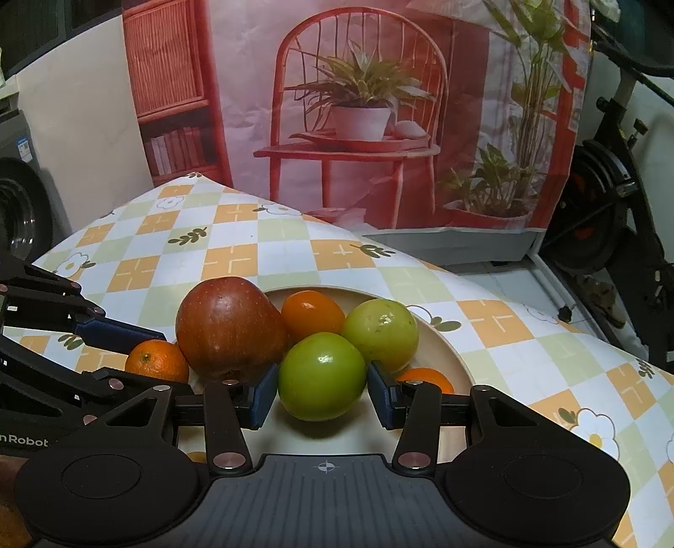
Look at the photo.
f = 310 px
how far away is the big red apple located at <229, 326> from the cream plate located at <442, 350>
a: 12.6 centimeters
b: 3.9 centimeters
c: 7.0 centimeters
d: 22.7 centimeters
a
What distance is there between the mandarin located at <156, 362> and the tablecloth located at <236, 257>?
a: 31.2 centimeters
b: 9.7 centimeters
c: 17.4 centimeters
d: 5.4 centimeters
c
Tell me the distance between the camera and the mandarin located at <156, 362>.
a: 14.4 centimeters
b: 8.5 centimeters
a
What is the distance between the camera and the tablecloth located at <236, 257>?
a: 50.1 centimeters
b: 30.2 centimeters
b
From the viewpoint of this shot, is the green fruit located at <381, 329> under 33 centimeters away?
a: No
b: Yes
b
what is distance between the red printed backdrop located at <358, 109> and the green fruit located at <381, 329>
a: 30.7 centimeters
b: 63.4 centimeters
b
